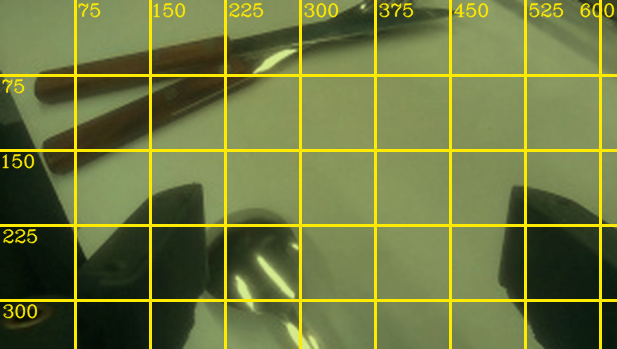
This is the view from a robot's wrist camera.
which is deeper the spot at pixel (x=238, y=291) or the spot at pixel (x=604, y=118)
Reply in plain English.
The more distant is the spot at pixel (x=604, y=118).
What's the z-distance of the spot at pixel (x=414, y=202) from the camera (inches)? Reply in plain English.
7.1 in, roughly.
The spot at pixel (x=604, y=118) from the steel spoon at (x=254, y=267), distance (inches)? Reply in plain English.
It comes to 6.0 in.
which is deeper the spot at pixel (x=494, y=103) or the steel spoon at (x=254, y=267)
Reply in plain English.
The spot at pixel (x=494, y=103), by depth.
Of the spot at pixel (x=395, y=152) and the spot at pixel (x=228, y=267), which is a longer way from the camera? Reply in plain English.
The spot at pixel (x=395, y=152) is deeper.
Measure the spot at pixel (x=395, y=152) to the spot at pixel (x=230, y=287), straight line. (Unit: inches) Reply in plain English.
About 3.3 in, straight-line.
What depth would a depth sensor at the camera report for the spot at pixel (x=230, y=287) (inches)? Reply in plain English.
It's roughly 6.2 in from the lens.
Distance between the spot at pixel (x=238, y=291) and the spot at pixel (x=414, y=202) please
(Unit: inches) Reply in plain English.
They're about 2.9 in apart.
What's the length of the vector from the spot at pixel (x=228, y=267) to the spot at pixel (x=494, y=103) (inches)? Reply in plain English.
approx 5.1 in
